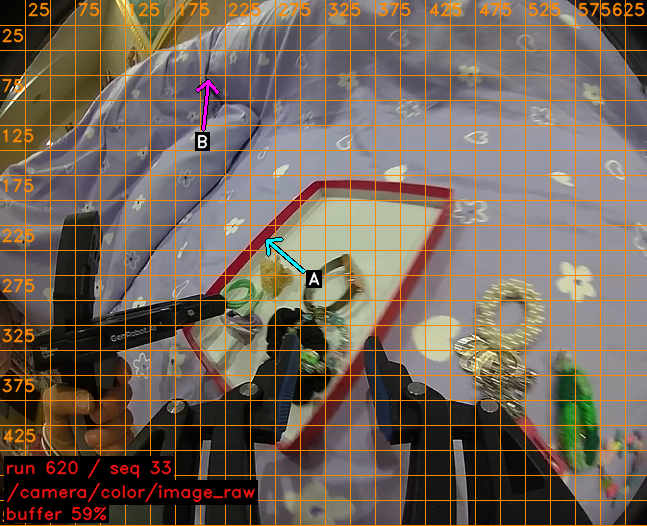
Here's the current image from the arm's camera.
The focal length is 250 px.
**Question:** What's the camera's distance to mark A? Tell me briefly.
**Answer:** That's 329 millimeters.

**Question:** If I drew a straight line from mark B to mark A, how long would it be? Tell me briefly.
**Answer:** Roughly 735 millimeters.

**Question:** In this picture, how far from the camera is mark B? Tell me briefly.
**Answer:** Looks like 571 millimeters.

